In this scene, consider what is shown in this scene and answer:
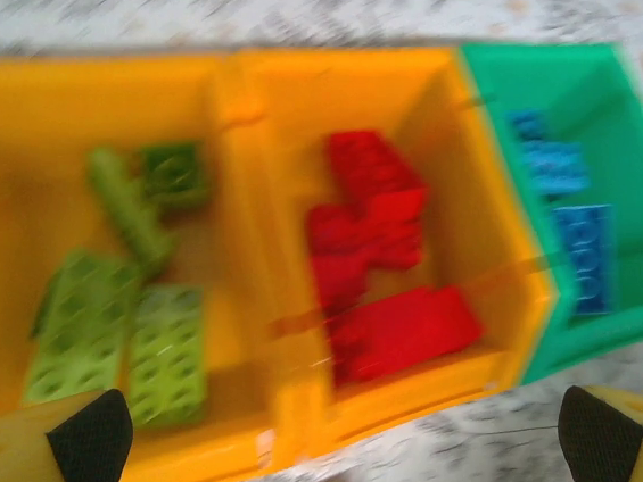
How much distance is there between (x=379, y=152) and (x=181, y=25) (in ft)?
0.508

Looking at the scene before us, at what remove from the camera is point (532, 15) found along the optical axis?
38.1 centimetres

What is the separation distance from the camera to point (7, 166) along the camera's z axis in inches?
8.33

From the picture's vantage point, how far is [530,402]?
26.5cm

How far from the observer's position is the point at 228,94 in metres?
0.190

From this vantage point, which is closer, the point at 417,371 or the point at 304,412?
the point at 304,412

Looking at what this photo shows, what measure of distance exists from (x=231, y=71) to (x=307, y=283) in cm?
9.8

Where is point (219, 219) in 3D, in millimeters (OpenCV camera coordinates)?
(-55, -11, 242)

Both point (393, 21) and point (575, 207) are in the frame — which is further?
point (393, 21)

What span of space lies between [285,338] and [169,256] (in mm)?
83

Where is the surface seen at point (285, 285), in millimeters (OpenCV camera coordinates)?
(-14, 17, 170)

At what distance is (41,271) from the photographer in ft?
0.715

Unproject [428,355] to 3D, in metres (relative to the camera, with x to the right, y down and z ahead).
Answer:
(0.048, 0.051, 0.197)

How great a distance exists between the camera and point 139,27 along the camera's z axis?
0.280m

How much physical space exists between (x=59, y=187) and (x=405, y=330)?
189mm

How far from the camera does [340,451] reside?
230mm

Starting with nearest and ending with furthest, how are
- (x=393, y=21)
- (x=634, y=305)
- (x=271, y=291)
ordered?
(x=271, y=291) < (x=634, y=305) < (x=393, y=21)

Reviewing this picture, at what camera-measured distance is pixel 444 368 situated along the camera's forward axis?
21.0 cm

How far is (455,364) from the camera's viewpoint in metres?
0.212

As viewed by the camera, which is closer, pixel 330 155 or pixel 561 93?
pixel 330 155

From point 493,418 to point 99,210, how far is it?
9.81 inches

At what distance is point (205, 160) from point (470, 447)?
0.709 feet

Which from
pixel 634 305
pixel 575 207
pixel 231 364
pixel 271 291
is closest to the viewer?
pixel 271 291
